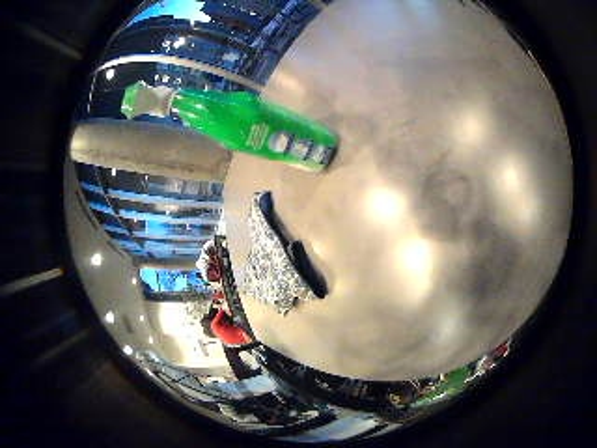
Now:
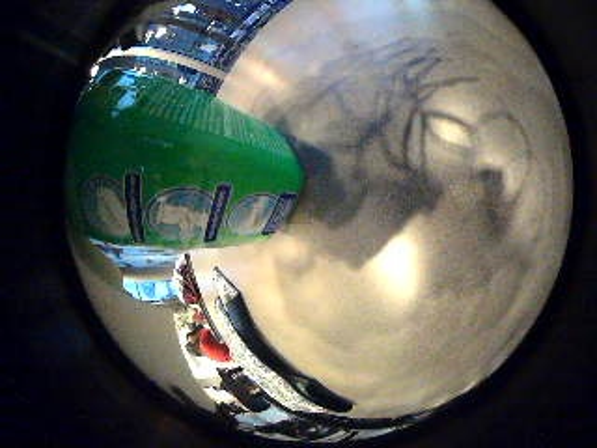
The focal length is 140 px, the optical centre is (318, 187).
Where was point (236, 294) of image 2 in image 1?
[268, 192]
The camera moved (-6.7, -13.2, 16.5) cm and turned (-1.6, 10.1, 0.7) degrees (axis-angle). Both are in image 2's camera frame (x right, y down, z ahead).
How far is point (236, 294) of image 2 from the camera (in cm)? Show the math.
Same point in image 1: (268, 192)
Lens distortion: too large to triangulate
Estimated depth ≈ 13.7 cm
